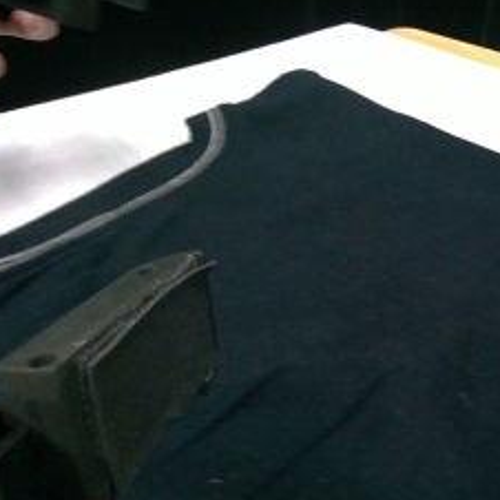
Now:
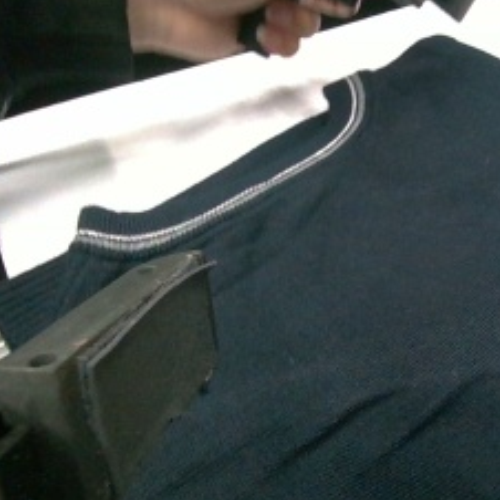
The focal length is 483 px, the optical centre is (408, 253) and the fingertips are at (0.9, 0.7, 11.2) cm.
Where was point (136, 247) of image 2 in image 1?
out of view
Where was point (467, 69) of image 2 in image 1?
[326, 103]
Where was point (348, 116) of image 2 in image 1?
[206, 146]
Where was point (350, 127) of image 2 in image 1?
[208, 156]
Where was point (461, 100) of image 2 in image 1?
[316, 130]
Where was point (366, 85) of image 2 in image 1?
[226, 117]
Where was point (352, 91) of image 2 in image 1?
[213, 123]
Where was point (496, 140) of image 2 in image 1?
[344, 166]
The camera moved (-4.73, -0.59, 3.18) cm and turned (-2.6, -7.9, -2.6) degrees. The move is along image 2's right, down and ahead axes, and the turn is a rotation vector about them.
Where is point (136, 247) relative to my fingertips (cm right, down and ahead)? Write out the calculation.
Same point in image 1: out of view, so can't triangulate
Estimated depth ~ 20.5 cm
Right of the camera = (x - centre x) * depth / focal length = (136 - 408) * 20.5 / 483 = -11.5 cm
Down from the camera = (y - centre y) * depth / focal length = (247 - 253) * 20.5 / 483 = -0.3 cm
Offset = (right, down, depth) - fingertips = (-11.5, -0.3, 20.5) - (0.9, 0.7, 11.2) = (-12.4, -1.0, 9.3) cm
Between the fingers? no
